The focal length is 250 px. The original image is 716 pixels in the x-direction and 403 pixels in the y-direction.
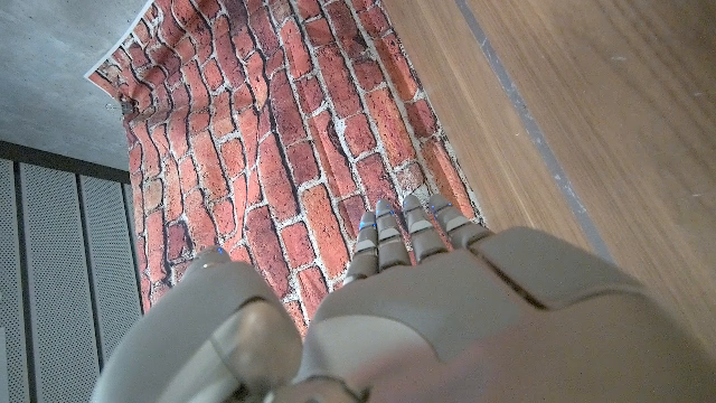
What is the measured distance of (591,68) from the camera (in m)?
0.169

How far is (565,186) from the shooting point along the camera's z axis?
239 millimetres

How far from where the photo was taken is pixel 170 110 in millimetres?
766

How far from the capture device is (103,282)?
1108 mm

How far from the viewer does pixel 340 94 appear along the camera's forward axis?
0.572 meters

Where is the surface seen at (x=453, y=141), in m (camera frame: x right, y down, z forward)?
(0.202, -0.122, 0.497)

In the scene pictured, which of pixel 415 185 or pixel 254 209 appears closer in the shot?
pixel 415 185

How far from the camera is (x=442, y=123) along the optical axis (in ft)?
1.718

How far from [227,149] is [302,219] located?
304 mm

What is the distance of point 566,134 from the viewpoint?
8.36 inches

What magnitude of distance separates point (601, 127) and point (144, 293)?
2.911 ft

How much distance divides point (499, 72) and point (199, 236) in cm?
69.0

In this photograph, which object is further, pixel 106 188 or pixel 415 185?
pixel 106 188

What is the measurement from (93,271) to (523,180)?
159.2 cm

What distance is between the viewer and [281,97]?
588mm

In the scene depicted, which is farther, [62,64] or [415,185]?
[62,64]

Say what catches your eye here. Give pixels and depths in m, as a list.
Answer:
- thin grey tape strip (533, 123): 0.248 m

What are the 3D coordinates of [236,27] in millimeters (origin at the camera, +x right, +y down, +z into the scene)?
(-344, -492, 738)
